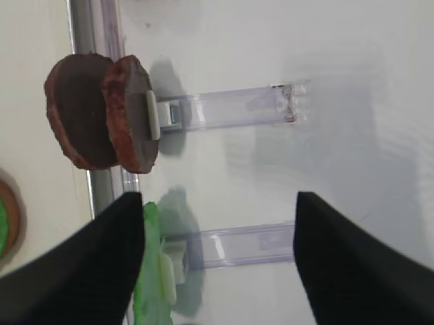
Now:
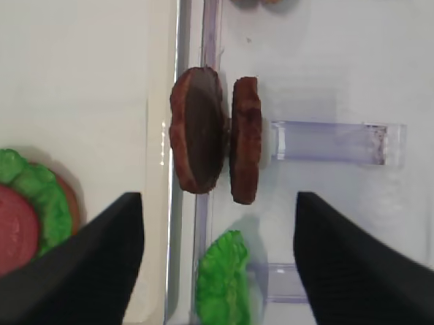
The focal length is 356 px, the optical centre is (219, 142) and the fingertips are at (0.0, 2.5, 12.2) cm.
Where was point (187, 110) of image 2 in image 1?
[58, 93]
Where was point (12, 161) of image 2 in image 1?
out of view
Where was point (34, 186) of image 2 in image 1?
out of view
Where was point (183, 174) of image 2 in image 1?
[69, 152]
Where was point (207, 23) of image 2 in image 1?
[106, 15]
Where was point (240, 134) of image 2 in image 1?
[106, 106]
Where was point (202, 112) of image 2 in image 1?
[86, 95]
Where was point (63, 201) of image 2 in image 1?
out of view
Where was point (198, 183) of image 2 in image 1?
[88, 159]
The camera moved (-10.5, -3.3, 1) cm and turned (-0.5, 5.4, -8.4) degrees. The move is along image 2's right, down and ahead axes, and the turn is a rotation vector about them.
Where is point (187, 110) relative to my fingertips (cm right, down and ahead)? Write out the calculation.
In image 1: (58, 93)
Lens distortion: small
Corrected for the turn = (58, 93) rotated by (0.5, -5.4, 8.4) degrees = (25, 61)
Disparity in x = 25 - 187 = -162 px
Pixels from centre = 25 - 219 = -194 px
Depth = (focal length * move right - pixels from centre * move ahead) / disparity = (356 * (-10.5) - (-194) * 1) / (-162) = (-3738 - (-194)) / (-162) = -3544 / (-162) = 21.9 cm
Right of the camera = (x - centre x) * depth / focal length = (187 - 219) * 21.9 / 356 = -2.0 cm
Down from the camera = (y - centre y) * depth / focal length = (110 - 142) * 21.9 / 356 = -2.0 cm
From the fingertips = (right, down, depth) - fingertips = (-2.0, -2.0, 21.9) - (0.0, 2.5, 12.2) = (-2.0, -4.5, 9.7) cm
Between the fingers? no
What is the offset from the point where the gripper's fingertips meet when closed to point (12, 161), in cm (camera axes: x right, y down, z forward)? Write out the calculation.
In image 1: out of view, so can't triangulate
Depth by eye ≈ 28.4 cm
Right of the camera = (x - centre x) * depth / focal length = (12 - 219) * 28.4 / 356 = -16.5 cm
Down from the camera = (y - centre y) * depth / focal length = (161 - 142) * 28.4 / 356 = 1.5 cm
From the fingertips = (right, down, depth) - fingertips = (-16.5, 1.5, 28.4) - (0.0, 2.5, 12.2) = (-16.5, -1.0, 16.2) cm
Between the fingers? no
